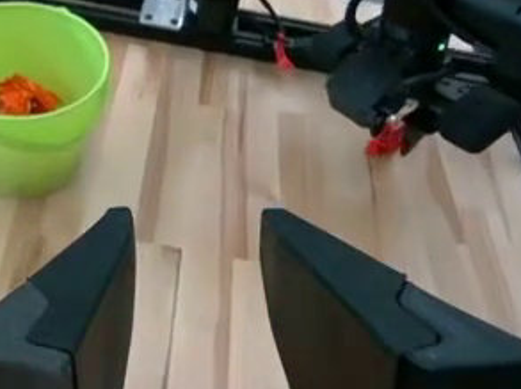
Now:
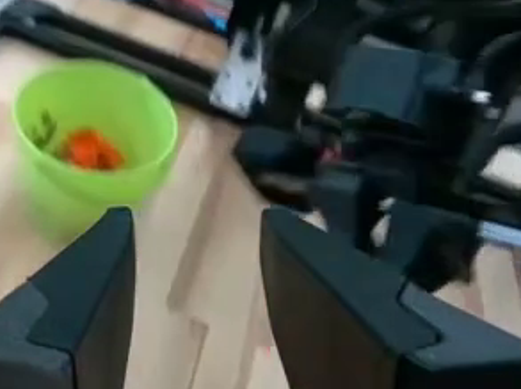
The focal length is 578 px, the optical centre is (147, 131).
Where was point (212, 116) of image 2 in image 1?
[145, 37]
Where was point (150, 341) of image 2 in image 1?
hidden
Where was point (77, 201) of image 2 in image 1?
[21, 152]
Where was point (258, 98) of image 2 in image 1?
[190, 9]
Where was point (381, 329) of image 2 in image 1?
on the gripper
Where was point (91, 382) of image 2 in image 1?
on the gripper
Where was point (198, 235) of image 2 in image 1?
[153, 161]
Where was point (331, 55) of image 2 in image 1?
out of view
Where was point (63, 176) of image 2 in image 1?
out of view
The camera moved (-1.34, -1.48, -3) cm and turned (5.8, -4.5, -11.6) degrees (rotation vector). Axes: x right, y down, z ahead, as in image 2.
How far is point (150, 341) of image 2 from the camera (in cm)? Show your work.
Match in image 1: hidden, so can't triangulate
Depth: about 48.3 cm
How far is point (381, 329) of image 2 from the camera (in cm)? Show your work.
Match in image 1: it moves with the camera, so can't triangulate
Depth: about 6.3 cm
